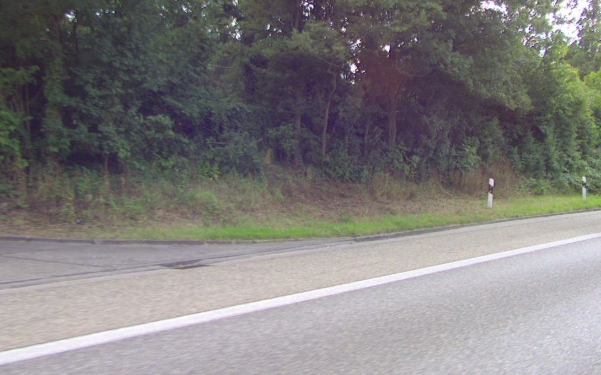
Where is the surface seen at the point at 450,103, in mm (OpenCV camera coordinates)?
(6260, -3443, 23673)

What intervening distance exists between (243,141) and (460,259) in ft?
25.6

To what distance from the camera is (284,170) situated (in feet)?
52.2

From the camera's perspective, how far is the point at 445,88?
20.5 m

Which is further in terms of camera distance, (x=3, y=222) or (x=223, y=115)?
(x=223, y=115)

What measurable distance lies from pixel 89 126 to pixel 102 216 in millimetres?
3804

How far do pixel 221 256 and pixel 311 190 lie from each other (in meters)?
6.52

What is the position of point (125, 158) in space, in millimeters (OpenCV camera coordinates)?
(-4230, -680, 12948)

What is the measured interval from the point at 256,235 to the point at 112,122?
4363 mm

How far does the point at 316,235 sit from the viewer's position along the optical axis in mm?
11488

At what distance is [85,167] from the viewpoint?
11.9m

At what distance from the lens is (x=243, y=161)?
15.6 m

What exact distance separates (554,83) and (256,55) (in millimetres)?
16031

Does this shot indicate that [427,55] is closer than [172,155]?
No

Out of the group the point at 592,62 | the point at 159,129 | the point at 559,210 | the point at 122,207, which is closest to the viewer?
the point at 122,207

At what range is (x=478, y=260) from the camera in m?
9.43

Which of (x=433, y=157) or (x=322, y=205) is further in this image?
(x=433, y=157)

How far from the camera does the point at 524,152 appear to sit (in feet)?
88.5

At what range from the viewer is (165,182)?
12.7 meters

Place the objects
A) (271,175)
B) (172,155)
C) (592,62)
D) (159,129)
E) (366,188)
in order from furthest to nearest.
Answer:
(592,62)
(366,188)
(271,175)
(172,155)
(159,129)

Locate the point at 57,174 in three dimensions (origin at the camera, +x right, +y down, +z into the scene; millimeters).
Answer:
(-5236, -268, 11388)

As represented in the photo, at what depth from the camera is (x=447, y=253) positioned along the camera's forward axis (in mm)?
10144

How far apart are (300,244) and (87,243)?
157 inches
